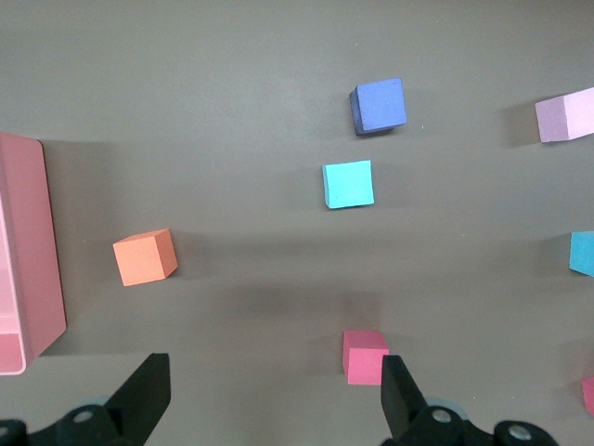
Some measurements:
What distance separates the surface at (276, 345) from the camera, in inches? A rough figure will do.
About 23 inches.

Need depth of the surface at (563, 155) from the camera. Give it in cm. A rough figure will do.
About 54 centimeters.

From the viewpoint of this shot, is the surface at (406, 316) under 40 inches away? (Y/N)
Y.

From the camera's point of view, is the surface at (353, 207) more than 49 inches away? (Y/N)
N.

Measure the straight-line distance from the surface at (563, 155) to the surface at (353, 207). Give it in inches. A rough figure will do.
About 13 inches.

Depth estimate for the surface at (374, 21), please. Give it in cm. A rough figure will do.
About 51 centimeters.

